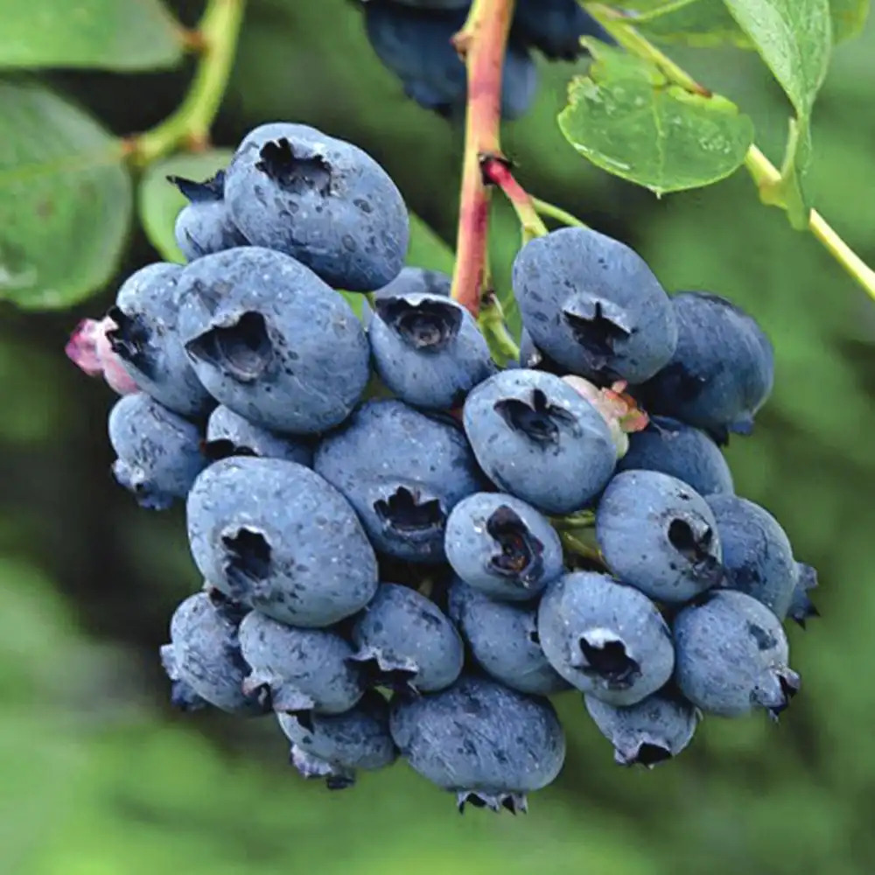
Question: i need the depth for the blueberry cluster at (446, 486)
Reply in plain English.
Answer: The blueberry cluster at (446, 486) sits 6.5 in from the camera.

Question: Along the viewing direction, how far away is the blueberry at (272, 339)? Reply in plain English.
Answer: In this image, the depth of the blueberry at (272, 339) is roughly 6.3 in.

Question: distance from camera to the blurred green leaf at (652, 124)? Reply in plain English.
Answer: From the viewpoint of this photo, the blurred green leaf at (652, 124) is 7.6 in away.

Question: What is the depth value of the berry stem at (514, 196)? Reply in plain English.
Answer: From where the picture was taken, the berry stem at (514, 196) is about 7.3 in away.

